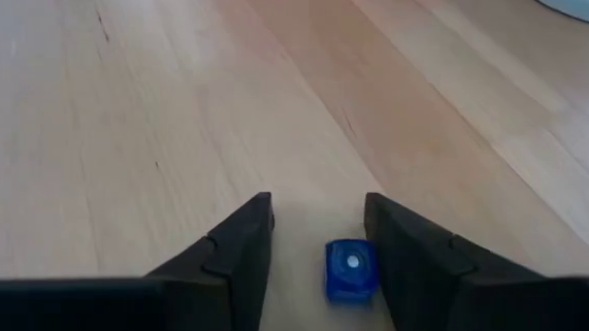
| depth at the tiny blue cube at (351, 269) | 9.0 cm. |
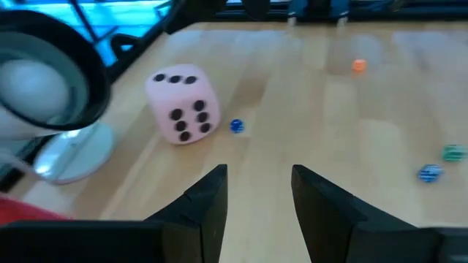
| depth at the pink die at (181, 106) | 27.7 cm. |
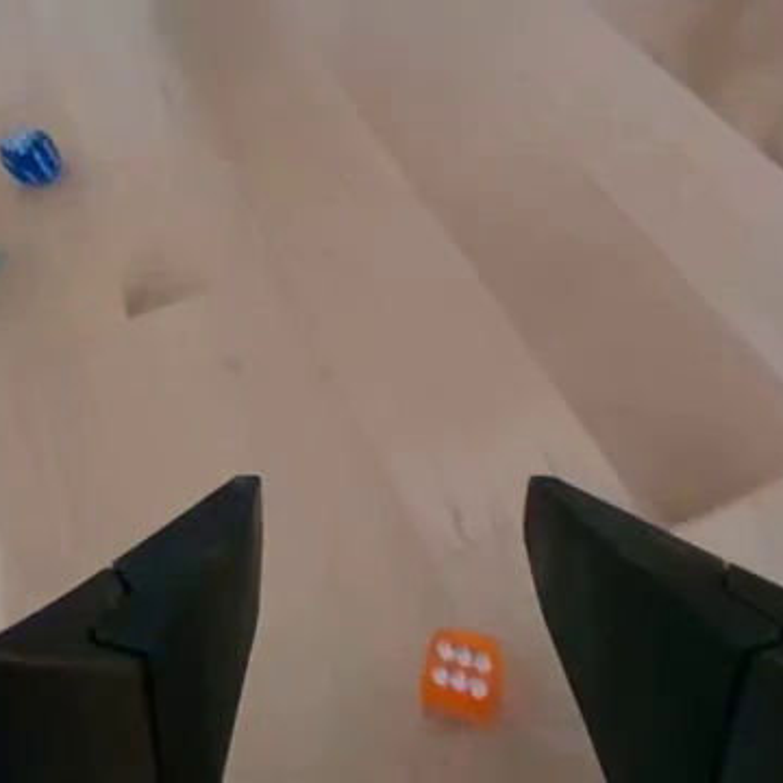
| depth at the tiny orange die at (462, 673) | 13.8 cm. |
